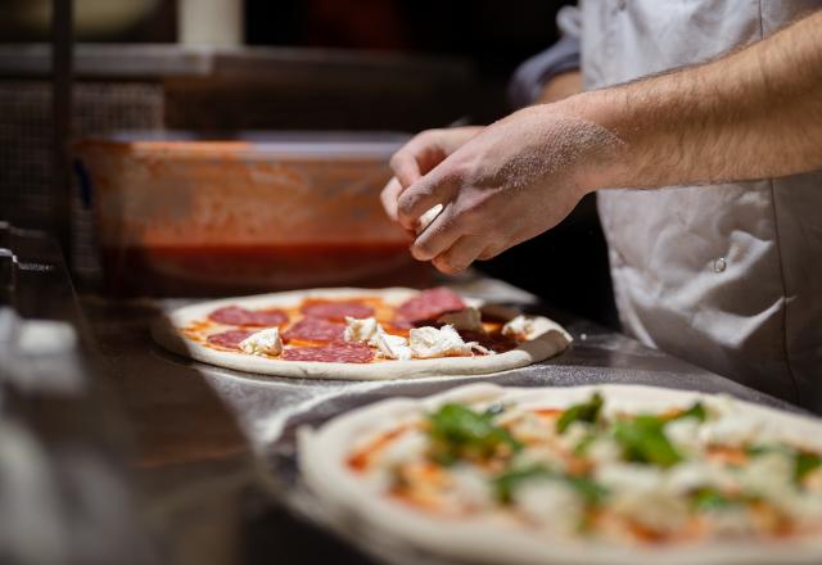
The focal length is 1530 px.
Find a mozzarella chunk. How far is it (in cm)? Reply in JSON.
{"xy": [439, 343], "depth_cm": 108.1}
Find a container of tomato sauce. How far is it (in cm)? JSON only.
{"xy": [243, 212], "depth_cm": 133.7}
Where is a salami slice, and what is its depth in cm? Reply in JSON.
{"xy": [332, 353], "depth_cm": 108.6}
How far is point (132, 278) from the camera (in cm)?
132.5
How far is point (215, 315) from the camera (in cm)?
122.0
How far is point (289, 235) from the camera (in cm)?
135.8
